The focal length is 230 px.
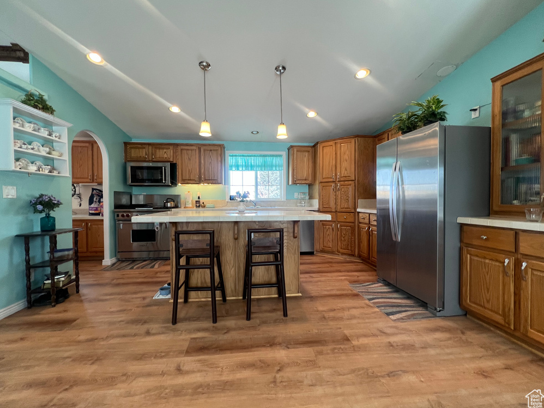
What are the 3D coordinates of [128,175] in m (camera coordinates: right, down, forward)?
(-2.77, -0.56, 4.33)

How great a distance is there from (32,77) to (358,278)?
4617 mm

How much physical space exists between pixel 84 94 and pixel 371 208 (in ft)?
15.5

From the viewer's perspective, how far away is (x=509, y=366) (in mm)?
1471

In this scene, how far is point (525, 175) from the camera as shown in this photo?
192 cm

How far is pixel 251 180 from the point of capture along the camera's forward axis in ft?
16.9

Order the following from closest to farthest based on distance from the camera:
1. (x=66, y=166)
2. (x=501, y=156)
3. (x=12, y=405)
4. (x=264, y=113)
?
1. (x=12, y=405)
2. (x=501, y=156)
3. (x=66, y=166)
4. (x=264, y=113)

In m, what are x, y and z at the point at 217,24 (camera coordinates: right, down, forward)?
(-0.54, -1.76, 2.20)

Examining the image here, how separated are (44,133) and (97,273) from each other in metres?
2.10

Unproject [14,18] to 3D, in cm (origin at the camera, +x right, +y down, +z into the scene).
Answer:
(-249, -179, 215)

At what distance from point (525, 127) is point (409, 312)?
190cm

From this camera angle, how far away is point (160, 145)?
4.54m

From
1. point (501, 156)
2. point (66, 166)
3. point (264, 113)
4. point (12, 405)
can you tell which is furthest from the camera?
point (264, 113)

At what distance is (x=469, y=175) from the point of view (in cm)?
211

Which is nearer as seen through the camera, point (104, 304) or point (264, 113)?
point (104, 304)

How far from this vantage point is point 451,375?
1.40 m

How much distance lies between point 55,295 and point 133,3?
3000mm

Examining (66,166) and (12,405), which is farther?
(66,166)

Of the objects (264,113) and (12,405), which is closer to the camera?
(12,405)

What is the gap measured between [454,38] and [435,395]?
10.7 feet

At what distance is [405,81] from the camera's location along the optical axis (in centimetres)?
310

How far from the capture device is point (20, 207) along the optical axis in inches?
91.2

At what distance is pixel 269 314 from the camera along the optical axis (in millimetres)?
2140
